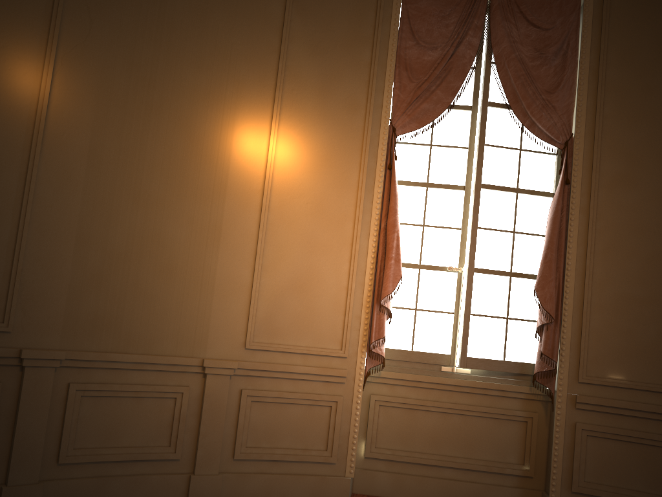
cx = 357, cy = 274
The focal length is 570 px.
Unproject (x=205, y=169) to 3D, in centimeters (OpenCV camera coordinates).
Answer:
(-98, -68, 370)

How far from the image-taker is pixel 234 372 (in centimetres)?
371

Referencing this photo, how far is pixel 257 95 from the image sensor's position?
3.88 meters

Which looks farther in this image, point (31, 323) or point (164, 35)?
point (164, 35)

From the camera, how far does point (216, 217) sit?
3724mm

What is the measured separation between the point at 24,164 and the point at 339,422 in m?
2.44

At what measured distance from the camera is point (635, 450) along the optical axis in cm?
367

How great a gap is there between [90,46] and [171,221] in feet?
3.58

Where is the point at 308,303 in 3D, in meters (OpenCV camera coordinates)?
(-0.33, 0.20, 3.92)

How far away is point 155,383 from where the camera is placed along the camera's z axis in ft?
11.5

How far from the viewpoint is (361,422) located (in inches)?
165

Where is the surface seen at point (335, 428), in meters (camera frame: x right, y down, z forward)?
(-0.15, 1.03, 3.87)

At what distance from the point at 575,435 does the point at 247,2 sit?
3.63 meters

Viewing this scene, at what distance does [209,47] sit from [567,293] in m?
2.89

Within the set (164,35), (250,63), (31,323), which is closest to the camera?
(31,323)

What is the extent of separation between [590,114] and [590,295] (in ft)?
4.16

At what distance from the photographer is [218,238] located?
3725 millimetres

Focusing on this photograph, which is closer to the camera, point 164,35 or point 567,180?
point 164,35

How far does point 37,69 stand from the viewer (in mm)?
3135

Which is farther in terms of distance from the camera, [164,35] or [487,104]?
[487,104]

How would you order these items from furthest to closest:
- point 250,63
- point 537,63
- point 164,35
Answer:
point 537,63 > point 250,63 > point 164,35

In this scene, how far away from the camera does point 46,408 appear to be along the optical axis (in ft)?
10.3

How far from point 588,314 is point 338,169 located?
197 cm
